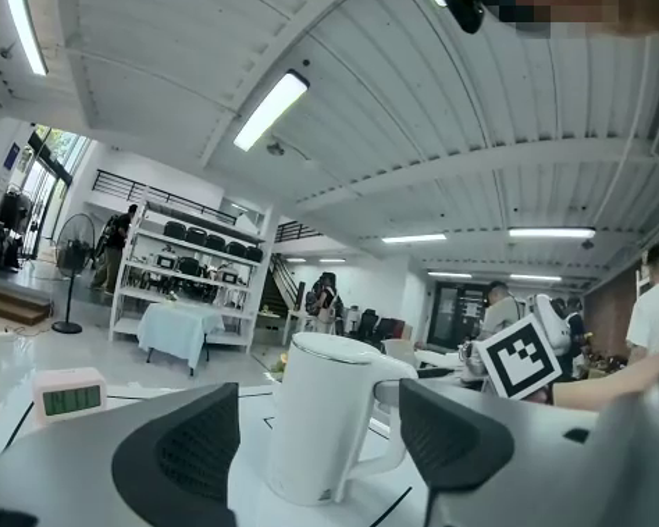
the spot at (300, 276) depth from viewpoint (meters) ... 5.77
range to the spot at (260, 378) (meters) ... 2.11
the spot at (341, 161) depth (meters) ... 2.62
